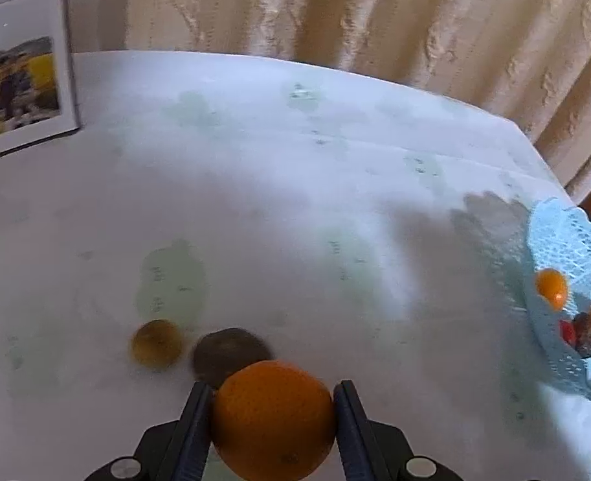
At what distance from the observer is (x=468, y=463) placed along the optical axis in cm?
20.3

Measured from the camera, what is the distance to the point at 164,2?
520mm

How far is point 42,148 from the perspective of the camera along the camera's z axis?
276mm

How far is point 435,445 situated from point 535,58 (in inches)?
31.53

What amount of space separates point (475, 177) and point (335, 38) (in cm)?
32.9

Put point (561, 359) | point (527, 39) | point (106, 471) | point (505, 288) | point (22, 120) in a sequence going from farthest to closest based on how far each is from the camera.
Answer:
point (527, 39)
point (505, 288)
point (22, 120)
point (561, 359)
point (106, 471)

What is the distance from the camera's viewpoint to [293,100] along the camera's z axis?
0.393 meters

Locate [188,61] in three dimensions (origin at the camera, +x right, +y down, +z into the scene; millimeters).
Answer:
(-105, -184, 365)

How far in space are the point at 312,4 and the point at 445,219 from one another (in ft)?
1.556

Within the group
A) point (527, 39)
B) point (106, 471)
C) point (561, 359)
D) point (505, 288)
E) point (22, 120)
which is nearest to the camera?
point (106, 471)

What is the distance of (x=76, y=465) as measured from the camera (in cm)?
15.1

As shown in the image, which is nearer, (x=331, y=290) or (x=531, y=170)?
(x=331, y=290)

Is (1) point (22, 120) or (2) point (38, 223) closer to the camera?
(2) point (38, 223)

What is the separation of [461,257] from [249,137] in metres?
0.206

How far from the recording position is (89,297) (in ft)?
0.691

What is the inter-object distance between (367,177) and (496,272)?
140 millimetres

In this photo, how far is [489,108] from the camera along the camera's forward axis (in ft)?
2.508

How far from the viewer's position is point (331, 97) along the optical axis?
1.360 feet

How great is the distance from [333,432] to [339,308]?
0.145 m

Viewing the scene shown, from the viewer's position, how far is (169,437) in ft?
0.276

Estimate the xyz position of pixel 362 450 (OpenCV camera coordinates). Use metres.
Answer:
(0.016, 0.048, 0.083)

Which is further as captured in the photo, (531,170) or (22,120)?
(531,170)

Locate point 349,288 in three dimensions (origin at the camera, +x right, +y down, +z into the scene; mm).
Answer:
(36, 32, 263)
